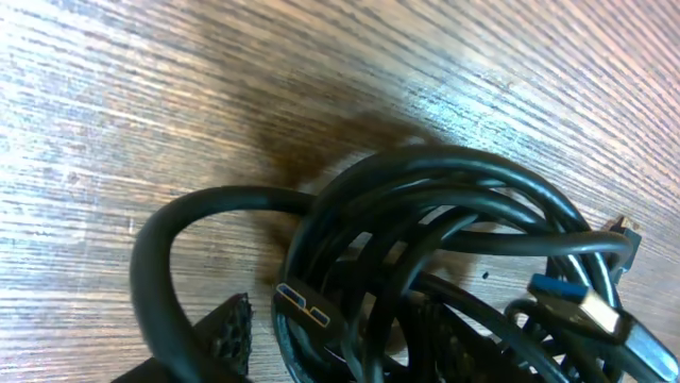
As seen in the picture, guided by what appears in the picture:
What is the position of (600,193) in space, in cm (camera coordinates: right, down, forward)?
(12.1, 0.0, 15.8)

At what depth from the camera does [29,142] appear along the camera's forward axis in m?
0.070

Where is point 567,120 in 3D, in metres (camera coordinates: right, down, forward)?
(0.085, -0.027, 0.128)

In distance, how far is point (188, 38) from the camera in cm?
7.3

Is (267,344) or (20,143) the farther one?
(267,344)

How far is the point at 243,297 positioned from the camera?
90 millimetres

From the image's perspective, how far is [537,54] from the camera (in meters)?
0.109

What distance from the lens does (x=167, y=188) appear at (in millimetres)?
85

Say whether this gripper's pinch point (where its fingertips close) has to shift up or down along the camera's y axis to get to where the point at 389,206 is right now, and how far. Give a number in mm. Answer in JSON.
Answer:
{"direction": "up", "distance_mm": 30}

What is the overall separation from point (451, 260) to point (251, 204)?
88mm

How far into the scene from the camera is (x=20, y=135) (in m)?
0.069

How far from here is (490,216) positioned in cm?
9.0

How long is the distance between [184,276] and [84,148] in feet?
0.138

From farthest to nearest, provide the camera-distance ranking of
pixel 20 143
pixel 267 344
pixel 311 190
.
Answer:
pixel 267 344 → pixel 311 190 → pixel 20 143

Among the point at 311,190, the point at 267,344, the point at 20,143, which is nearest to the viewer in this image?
the point at 20,143

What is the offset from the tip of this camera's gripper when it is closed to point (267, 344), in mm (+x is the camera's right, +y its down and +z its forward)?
(-25, 20, 26)

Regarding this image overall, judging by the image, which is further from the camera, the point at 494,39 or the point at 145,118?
the point at 494,39

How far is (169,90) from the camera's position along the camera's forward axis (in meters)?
0.075

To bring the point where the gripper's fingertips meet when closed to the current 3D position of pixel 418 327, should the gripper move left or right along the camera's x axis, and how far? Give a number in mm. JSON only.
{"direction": "right", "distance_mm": 21}

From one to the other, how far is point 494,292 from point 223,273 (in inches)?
4.92

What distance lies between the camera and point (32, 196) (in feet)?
0.245

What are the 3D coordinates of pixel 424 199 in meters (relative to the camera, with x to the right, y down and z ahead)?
(0.020, 0.002, 0.081)

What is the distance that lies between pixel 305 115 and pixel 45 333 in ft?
0.292

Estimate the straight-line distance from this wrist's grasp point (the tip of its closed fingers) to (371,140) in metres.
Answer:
0.050

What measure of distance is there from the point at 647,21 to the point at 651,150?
0.217 ft

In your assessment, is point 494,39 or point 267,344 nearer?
point 494,39

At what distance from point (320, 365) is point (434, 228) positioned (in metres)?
0.051
